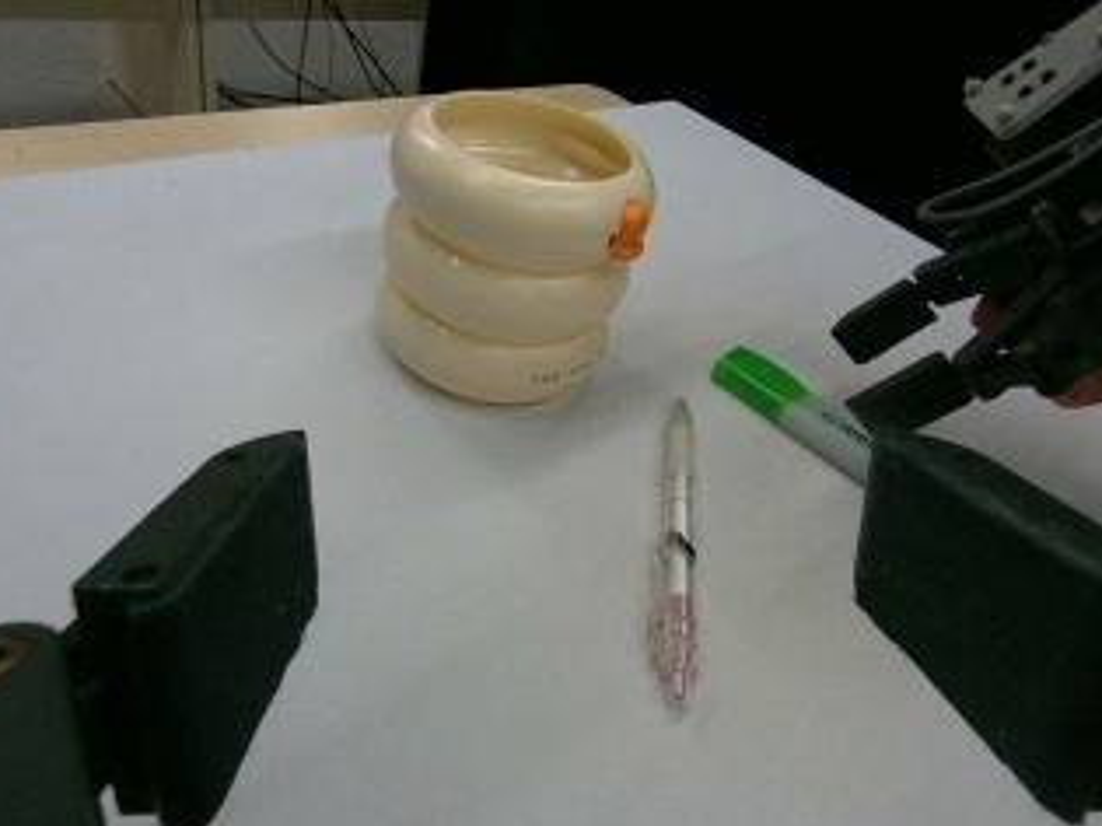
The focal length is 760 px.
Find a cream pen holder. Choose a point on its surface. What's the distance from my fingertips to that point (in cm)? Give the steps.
Where the fingertips would meet: at (597, 463), depth ≈ 11.2 cm
Cream pen holder: at (526, 190), depth ≈ 25.2 cm
Forward = object depth - fingertip depth = 25.2 - 11.2 = 14.0 cm
Right of the fingertips ≈ -1.0 cm
Down from the fingertips ≈ -8.2 cm
Straight-line distance = √(forward² + right² + down²) = √(14.0² + (-1.0)² + (-8.2)²) = 16.3 cm
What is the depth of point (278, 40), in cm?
209.6
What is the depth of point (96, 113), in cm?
186.7
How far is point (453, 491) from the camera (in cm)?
27.6
